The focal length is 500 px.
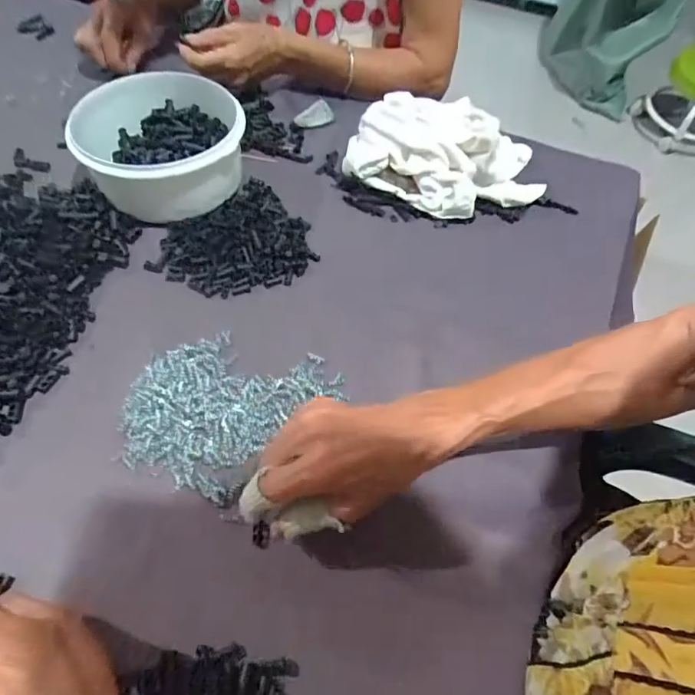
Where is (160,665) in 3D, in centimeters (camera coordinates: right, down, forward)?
(-11.3, 19.2, 30.2)

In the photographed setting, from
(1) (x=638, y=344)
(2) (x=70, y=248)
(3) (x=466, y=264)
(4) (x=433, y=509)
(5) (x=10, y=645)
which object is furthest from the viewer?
(3) (x=466, y=264)

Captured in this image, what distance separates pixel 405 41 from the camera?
626 millimetres

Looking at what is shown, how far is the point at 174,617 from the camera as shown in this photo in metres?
0.315

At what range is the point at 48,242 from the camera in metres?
0.449

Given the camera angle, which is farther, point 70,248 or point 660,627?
point 70,248

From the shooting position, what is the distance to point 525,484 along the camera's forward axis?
373 mm

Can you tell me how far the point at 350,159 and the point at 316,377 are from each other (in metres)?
0.264

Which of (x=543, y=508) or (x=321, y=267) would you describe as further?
(x=321, y=267)

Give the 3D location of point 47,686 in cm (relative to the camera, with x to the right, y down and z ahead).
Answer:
(-12.6, 14.3, 21.1)

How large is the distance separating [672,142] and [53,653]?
5.994 ft

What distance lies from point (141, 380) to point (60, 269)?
0.139m

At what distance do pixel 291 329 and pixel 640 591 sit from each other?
314 mm

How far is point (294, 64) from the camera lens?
62.9 cm

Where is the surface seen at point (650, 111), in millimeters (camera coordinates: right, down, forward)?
(925, -721, 1531)

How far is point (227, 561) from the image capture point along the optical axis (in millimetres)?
336

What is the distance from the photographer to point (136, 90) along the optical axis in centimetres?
52.5

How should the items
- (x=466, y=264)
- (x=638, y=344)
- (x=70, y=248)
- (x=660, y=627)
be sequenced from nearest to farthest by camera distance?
(x=660, y=627), (x=638, y=344), (x=70, y=248), (x=466, y=264)

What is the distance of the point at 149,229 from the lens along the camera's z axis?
500mm

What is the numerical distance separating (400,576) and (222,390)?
0.192 m

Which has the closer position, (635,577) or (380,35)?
(635,577)

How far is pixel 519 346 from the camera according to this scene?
463 millimetres

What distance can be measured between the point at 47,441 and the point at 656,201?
1.725 meters
